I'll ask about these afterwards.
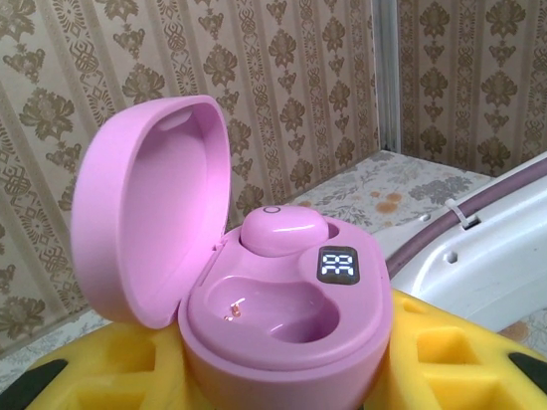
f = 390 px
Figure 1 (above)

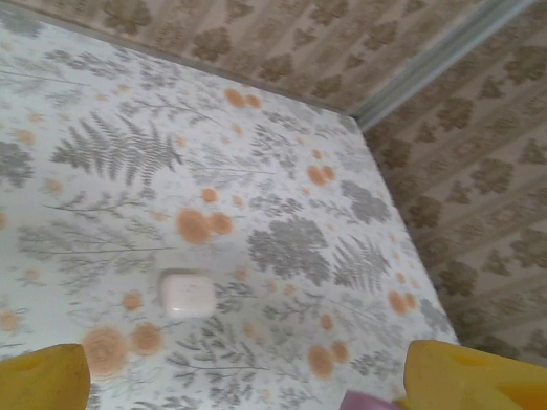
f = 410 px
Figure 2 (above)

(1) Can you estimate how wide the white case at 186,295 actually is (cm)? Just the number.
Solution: 6
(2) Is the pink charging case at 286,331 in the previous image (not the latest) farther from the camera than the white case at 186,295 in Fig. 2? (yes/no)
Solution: No
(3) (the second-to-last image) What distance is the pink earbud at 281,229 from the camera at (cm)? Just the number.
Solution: 9
